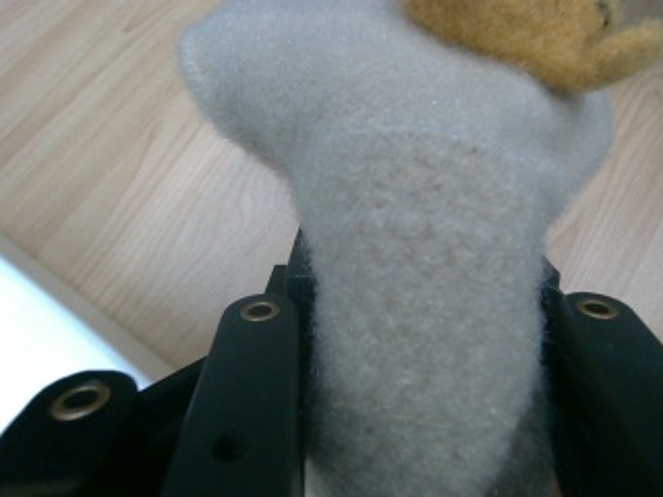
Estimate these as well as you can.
Of the point at x=492, y=150 and the point at x=56, y=141, which has the smaller depth?
Answer: point at x=492, y=150
Estimate depth: the point at x=330, y=464. Answer in centimetres.
Answer: 7.0
What's the straight distance from the point at x=454, y=243 over to the point at x=492, y=150 in centimetres?
Answer: 2.1
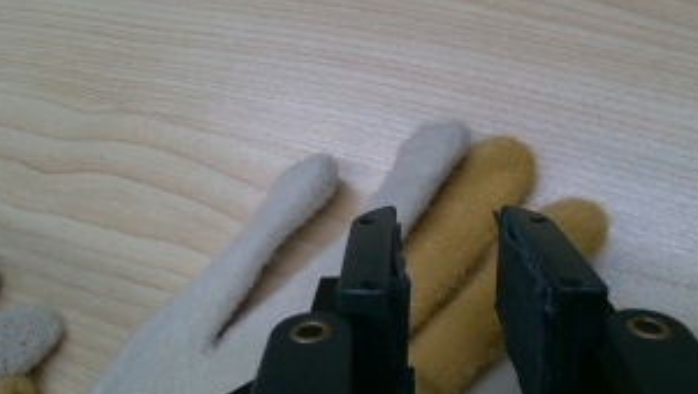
Of the point at x=98, y=311 and the point at x=193, y=290, which has the smaller depth?
Answer: point at x=193, y=290
Estimate depth: the point at x=390, y=168. Answer in centimetres.
Answer: 16.1
What's the straight distance from the point at x=193, y=290 over to the point at x=636, y=304 in centimetres?
Answer: 12.2
